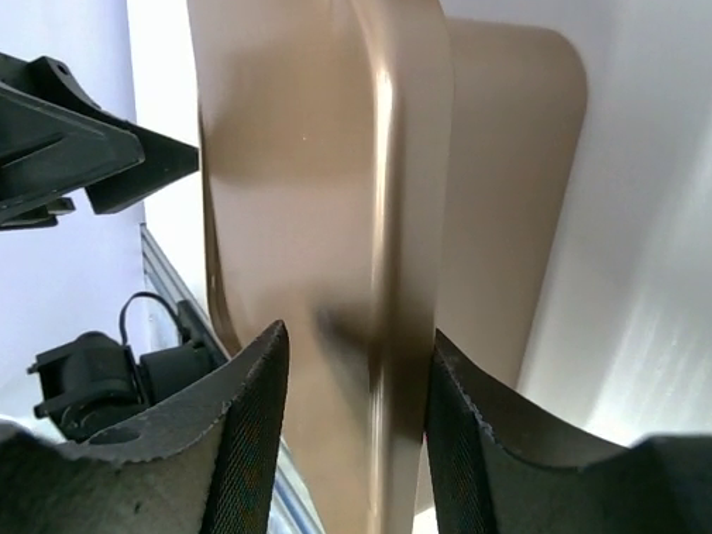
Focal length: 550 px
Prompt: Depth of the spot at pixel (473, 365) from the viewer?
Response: 4.5 inches from the camera.

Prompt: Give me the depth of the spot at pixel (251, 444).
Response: The depth is 3.8 inches.

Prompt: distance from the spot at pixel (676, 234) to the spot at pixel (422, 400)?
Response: Looks like 3.2 inches.

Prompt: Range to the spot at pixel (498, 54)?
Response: Close to 5.7 inches.

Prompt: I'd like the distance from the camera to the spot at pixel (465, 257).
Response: The spot at pixel (465, 257) sits about 6.3 inches away.

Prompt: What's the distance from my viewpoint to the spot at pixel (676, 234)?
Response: 5.6 inches from the camera.

